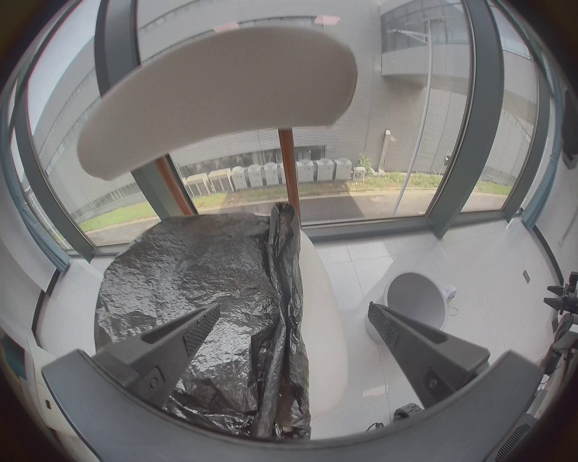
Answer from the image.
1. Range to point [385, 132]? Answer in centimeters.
51
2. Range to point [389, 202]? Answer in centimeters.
75
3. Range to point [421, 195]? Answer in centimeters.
73
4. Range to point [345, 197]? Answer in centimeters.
71
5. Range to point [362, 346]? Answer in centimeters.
47
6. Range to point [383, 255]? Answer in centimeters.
73
